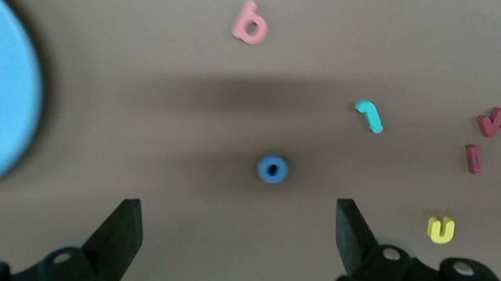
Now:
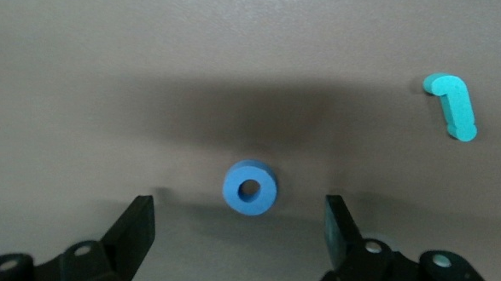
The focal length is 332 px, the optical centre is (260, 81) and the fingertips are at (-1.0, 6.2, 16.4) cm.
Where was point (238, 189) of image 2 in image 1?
[266, 170]
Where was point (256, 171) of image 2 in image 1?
[276, 160]
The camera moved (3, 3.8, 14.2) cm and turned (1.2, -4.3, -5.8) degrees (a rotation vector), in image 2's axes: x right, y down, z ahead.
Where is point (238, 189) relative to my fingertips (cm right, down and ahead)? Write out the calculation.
Same point in image 1: (266, 170)
Lens distortion: small
Corrected for the turn = (266, 170) rotated by (-1.2, 4.3, 5.8) degrees = (282, 179)
Shift in x = 282 - 238 = 44 px
Pixels from centre = 282 - 260 = 22 px
Depth = (focal length * move right - pixels from centre * move ahead) / shift = (332 * 3 - 22 * 14.2) / 44 = (996 - 312.4) / 44 = 683.6 / 44 = 15.5 cm
Right of the camera = (x - centre x) * depth / focal length = (238 - 260) * 15.5 / 332 = -1.0 cm
Down from the camera = (y - centre y) * depth / focal length = (189 - 81) * 15.5 / 332 = 5.0 cm
From the fingertips = (right, down, depth) - fingertips = (-1.0, 5.0, 15.5) - (-1.0, 6.2, 16.4) = (0.0, -1.2, -0.9) cm
Between the fingers? maybe
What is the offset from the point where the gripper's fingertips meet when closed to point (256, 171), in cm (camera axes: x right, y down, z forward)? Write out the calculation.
Same point in image 1: (276, 160)
Lens distortion: small
Corrected for the turn = (276, 160) rotated by (-1.2, 4.3, 5.8) degrees = (293, 170)
Shift in x = 293 - 256 = 37 px
Pixels from centre = 293 - 260 = 33 px
Depth = (focal length * move right - pixels from centre * move ahead) / shift = (332 * 3 - 33 * 14.2) / 37 = (996 - 468.6) / 37 = 527.4 / 37 = 14.3 cm
Right of the camera = (x - centre x) * depth / focal length = (256 - 260) * 14.3 / 332 = -0.2 cm
Down from the camera = (y - centre y) * depth / focal length = (171 - 81) * 14.3 / 332 = 3.9 cm
From the fingertips = (right, down, depth) - fingertips = (-0.2, 3.9, 14.3) - (-1.0, 6.2, 16.4) = (0.8, -2.3, -2.1) cm
Between the fingers? no
